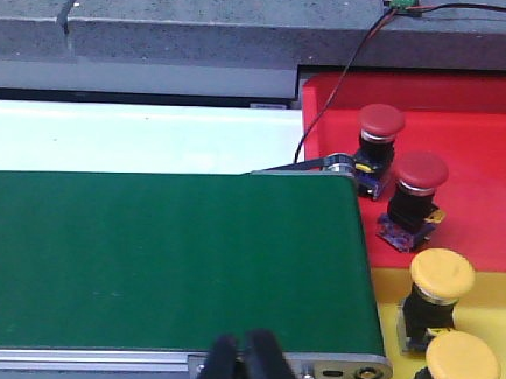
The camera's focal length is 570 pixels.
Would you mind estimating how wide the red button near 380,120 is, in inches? 1.4in.
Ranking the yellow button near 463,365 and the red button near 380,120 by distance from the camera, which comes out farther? The red button.
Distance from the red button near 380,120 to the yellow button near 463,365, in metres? 0.217m.
